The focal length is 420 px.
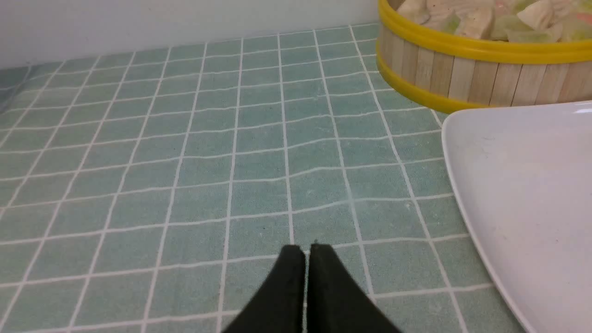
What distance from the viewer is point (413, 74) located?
1.333ft

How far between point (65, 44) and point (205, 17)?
189mm

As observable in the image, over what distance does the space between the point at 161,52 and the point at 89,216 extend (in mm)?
300

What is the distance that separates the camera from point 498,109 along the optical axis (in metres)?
0.355

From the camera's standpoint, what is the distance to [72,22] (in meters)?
0.539

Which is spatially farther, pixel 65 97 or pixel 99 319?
pixel 65 97

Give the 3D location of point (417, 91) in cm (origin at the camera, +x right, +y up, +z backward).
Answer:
(11.7, 7.9, -41.1)

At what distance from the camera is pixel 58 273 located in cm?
29.8

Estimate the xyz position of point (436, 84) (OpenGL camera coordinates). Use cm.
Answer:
(12.9, 8.1, -39.1)

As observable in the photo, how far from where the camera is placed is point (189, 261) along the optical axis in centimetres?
29.6

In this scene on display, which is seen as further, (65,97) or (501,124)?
(65,97)

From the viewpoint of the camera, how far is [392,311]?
25.4 centimetres

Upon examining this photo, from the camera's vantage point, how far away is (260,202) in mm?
333

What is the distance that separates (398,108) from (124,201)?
268 mm

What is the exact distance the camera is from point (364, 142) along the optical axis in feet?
1.243

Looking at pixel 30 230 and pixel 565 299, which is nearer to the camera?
pixel 565 299

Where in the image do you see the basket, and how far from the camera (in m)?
(467, 74), 0.365 m

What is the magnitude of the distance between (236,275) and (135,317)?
6.8 cm

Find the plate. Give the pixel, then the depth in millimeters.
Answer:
(531, 194), 306 millimeters
